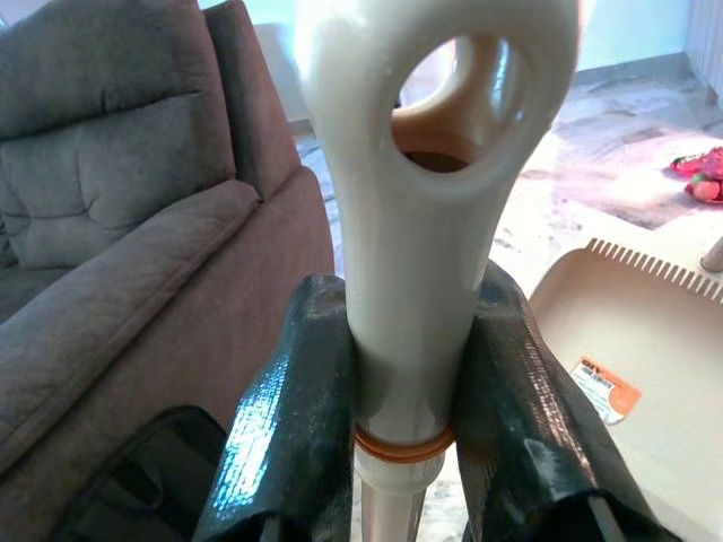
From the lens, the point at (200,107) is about 876 mm away.
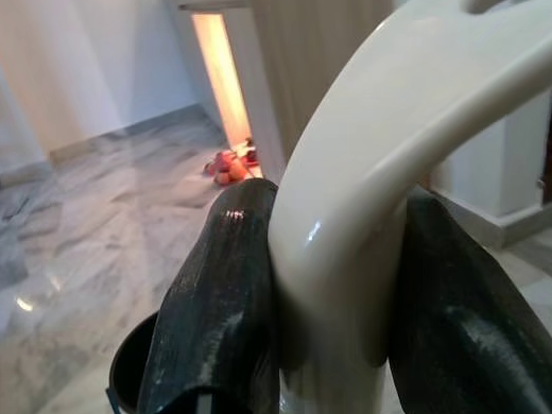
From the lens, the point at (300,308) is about 63 mm away.
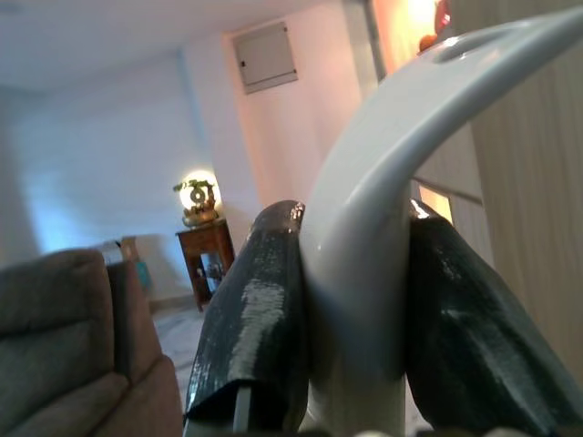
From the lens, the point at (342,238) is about 58 mm away.
